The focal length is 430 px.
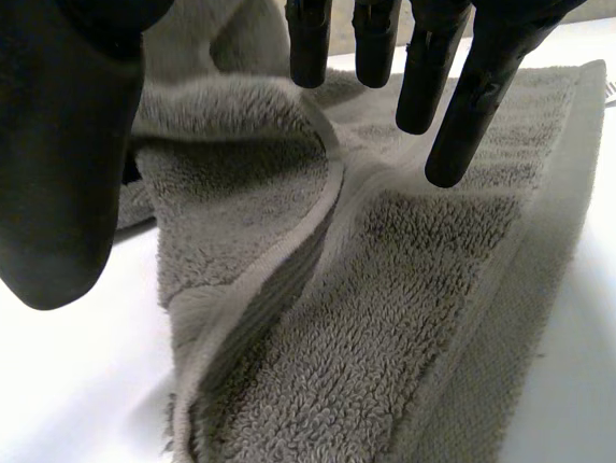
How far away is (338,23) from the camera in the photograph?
764 mm

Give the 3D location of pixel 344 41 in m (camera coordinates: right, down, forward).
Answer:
(0.066, -0.344, 0.772)

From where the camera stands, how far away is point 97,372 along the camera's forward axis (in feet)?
0.722

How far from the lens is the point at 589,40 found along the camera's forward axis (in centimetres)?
47.7

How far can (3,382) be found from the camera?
0.745 ft

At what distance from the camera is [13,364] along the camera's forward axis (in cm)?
23.7

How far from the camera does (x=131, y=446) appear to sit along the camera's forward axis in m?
0.183

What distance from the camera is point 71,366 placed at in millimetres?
226

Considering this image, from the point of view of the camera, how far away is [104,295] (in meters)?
0.265

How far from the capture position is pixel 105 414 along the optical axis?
199mm
